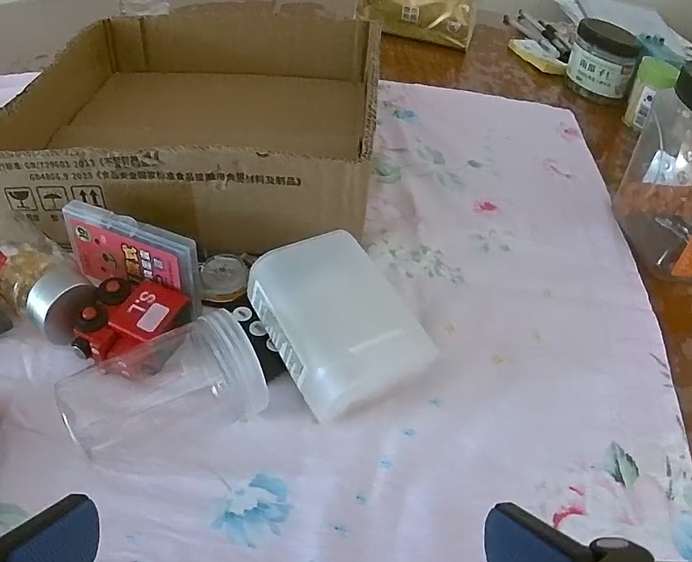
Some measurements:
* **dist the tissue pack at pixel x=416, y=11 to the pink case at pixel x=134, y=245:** 46.9 centimetres
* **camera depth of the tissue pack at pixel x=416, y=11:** 62.5 centimetres
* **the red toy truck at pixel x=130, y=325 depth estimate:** 29.2 centimetres
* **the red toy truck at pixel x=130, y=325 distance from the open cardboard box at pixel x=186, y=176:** 9.0 centimetres
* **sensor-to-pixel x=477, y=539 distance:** 25.5 centimetres
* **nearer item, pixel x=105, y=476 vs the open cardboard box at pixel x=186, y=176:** Pixel x=105, y=476
